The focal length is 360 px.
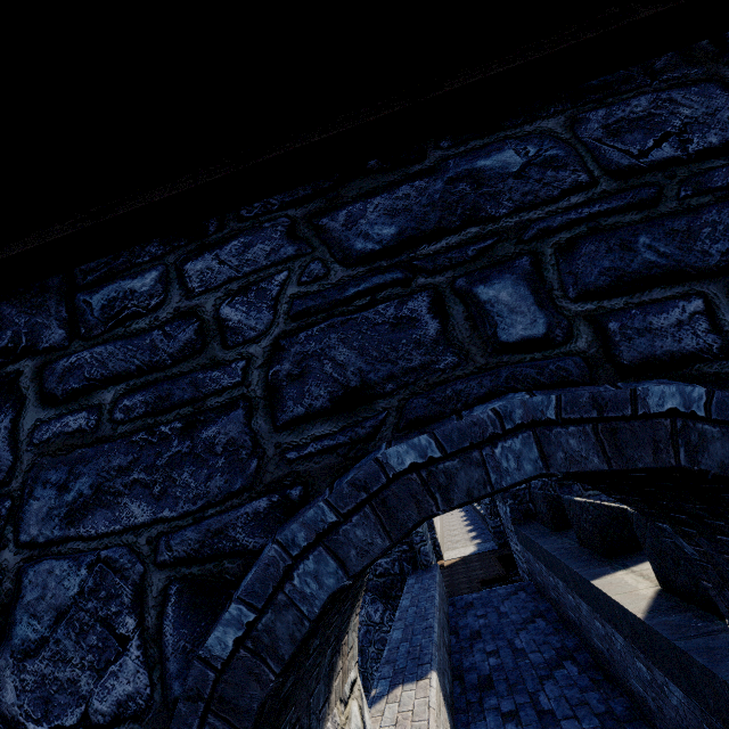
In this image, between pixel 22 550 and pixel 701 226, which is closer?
pixel 701 226

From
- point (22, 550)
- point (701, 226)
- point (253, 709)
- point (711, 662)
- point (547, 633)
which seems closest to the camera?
point (253, 709)

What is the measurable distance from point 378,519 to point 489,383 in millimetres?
697

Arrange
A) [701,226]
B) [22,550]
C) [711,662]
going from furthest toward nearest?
1. [711,662]
2. [22,550]
3. [701,226]

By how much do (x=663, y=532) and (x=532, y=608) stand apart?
332 inches

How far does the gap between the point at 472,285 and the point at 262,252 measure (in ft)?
3.57

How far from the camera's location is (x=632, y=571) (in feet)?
18.3

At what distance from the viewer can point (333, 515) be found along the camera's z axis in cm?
139

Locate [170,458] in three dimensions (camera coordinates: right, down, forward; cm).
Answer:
(-91, 44, 170)

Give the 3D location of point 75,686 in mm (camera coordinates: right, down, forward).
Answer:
(-1188, 1323, 1499)

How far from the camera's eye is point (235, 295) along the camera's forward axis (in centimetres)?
188

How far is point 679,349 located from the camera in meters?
1.40

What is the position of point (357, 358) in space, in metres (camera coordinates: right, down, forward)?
(-0.03, -0.03, 1.65)

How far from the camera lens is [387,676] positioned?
568 cm

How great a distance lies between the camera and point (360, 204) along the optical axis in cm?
189

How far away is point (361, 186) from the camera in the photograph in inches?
75.6

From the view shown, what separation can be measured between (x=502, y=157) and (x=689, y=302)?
1.04 meters

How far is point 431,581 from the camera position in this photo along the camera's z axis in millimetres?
10148

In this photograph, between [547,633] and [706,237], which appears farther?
[547,633]

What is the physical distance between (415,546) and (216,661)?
471 inches

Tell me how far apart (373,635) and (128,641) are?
12.1 metres

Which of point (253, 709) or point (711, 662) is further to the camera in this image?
point (711, 662)

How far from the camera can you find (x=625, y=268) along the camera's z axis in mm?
1526
